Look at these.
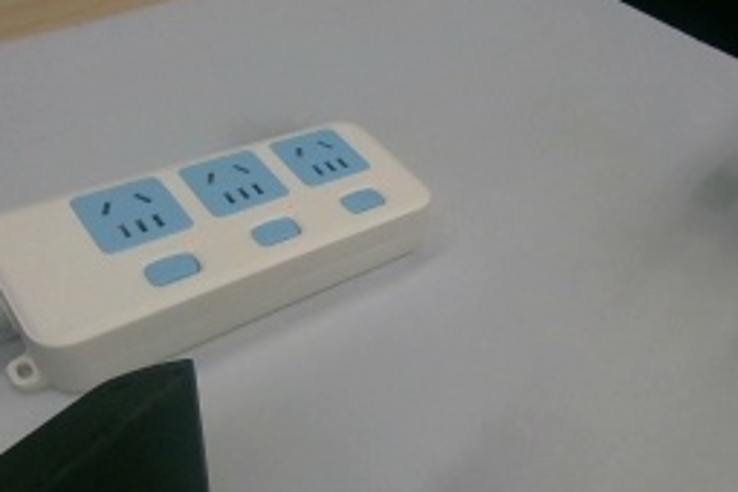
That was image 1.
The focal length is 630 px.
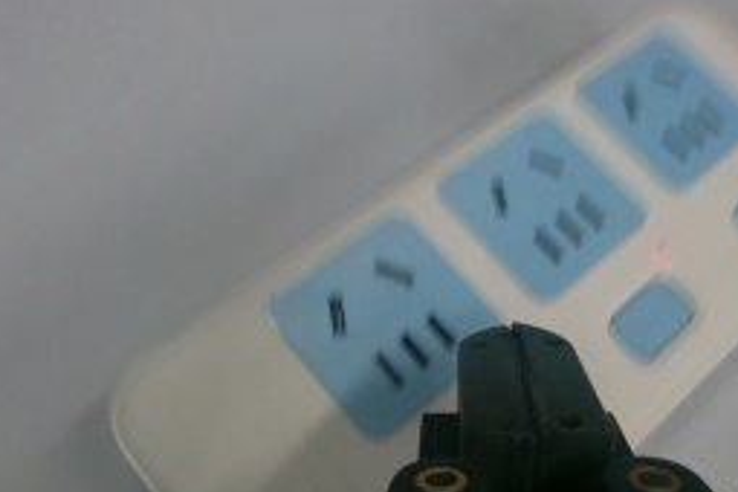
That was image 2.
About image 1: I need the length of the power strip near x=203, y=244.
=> 16.4 centimeters.
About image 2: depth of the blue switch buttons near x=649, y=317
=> 12.7 centimeters.
